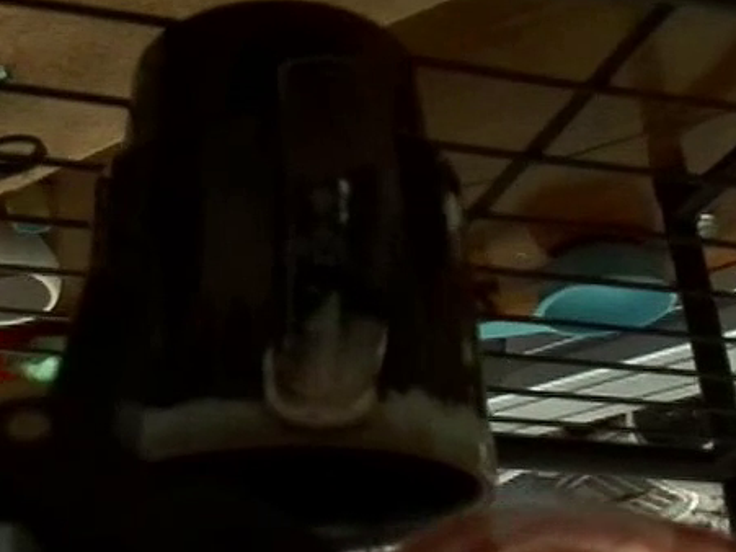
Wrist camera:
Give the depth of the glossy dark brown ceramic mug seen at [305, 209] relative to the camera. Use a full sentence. The glossy dark brown ceramic mug seen at [305, 209] lies at roughly 18.8 centimetres from the camera.
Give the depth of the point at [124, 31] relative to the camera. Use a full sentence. The point at [124, 31] lies at roughly 45.1 centimetres from the camera.
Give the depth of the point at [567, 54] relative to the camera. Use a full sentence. The point at [567, 54] lies at roughly 49.6 centimetres from the camera.
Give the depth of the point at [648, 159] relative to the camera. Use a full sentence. The point at [648, 159] lies at roughly 57.3 centimetres from the camera.
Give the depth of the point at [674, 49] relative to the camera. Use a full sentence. The point at [674, 49] lies at roughly 49.6 centimetres from the camera.
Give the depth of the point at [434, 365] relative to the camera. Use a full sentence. The point at [434, 365] lies at roughly 18.7 centimetres from the camera.
